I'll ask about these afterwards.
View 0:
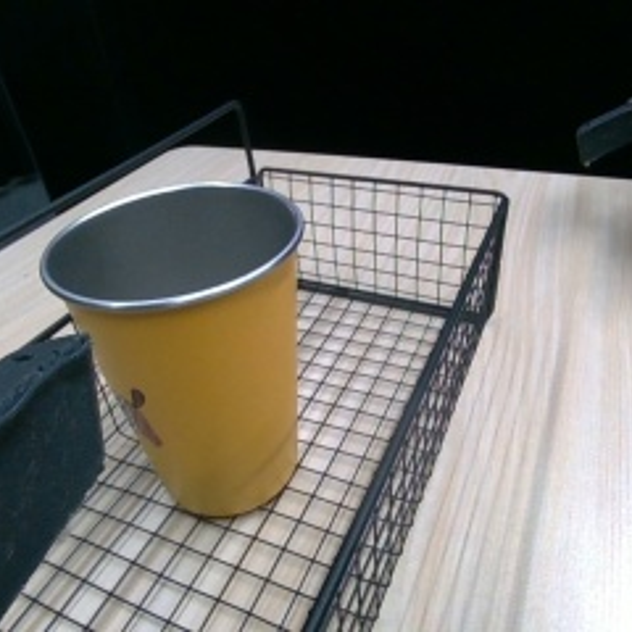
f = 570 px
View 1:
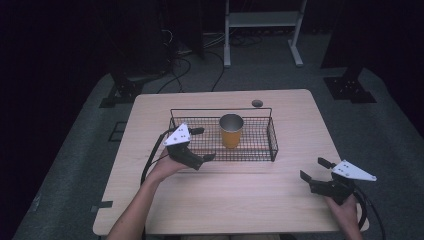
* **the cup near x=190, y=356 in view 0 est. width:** 2.7 inches.
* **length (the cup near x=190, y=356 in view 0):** 4.7 inches.
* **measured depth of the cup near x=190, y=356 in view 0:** 6.7 inches.
